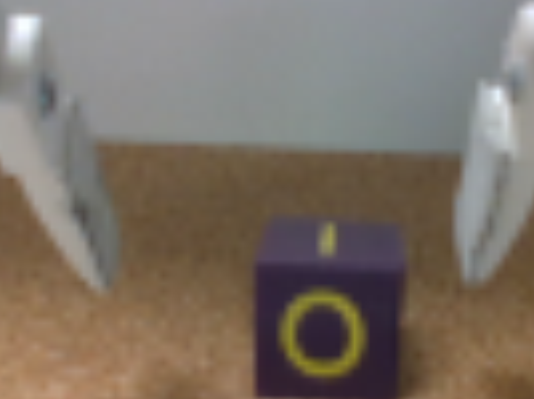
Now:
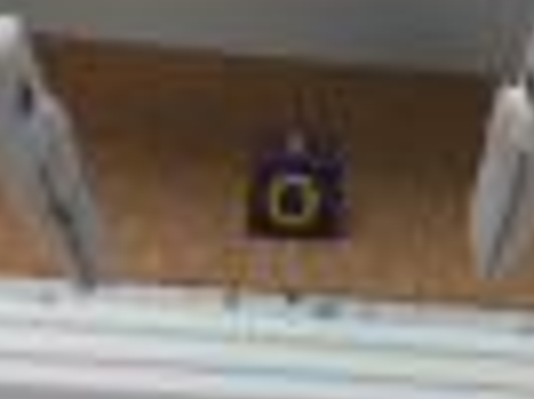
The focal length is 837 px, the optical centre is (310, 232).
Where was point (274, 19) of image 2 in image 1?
[335, 100]
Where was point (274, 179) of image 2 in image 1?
[294, 299]
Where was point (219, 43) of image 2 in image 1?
[266, 133]
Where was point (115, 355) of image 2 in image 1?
out of view
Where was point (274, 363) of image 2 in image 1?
out of view
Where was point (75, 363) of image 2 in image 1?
out of view
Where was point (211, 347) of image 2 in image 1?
out of view
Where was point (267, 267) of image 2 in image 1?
out of view
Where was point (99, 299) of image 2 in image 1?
out of view
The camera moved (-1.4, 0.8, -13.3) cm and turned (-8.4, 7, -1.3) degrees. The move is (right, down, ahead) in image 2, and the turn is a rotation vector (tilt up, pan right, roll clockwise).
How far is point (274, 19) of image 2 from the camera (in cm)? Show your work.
Same point in image 1: (335, 100)
Lens distortion: small
Corrected for the turn = (335, 100) rotated by (8.4, -7, 1.3) degrees = (236, -31)
Disparity in y = -31 - 19 = -50 px
Pixels from centre = -31 - 232 = -263 px
Depth = (focal length × move down - pixels from centre × move ahead) / disparity = (837 × 0.8 - (-263) × (-13.3)) / (-50) = (669.6 - 3497.9) / (-50) = -2828.3 / (-50) = 56.6 cm
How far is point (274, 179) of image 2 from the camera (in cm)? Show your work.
Same point in image 1: (294, 299)
Lens distortion: small
Corrected for the turn = (294, 299) rotated by (8.4, -7, 1.3) degrees = (191, 174)
Disparity in x = 191 - 274 = -83 px
Pixels from centre = 191 - 310 = -119 px
Depth = (focal length × move right - pixels from centre × move ahead) / disparity = (837 × (-1.4) - (-119) × (-13.3)) / (-83) = (-1171.8 - 1582.7) / (-83) = -2754.5 / (-83) = 33.2 cm
